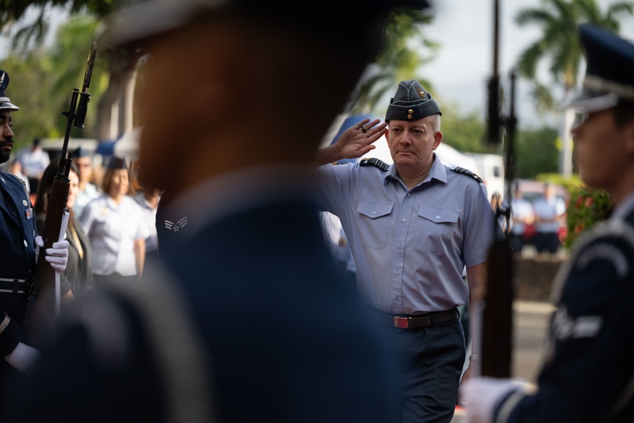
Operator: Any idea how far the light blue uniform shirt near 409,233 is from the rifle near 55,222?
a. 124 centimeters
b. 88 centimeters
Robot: a.
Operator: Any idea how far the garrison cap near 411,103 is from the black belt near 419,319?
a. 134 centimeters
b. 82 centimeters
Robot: b.
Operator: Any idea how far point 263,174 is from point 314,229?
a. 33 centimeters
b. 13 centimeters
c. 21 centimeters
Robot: b.
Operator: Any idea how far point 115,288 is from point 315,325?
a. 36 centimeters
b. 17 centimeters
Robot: a.
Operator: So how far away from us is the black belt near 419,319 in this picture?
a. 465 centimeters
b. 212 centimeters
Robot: a.
